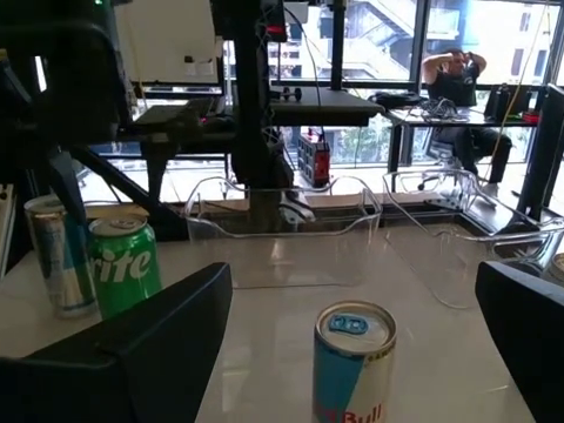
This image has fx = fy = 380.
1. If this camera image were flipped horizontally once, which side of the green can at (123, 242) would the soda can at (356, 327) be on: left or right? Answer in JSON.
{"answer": "left"}
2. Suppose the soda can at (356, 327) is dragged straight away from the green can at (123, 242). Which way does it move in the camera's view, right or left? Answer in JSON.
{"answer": "right"}
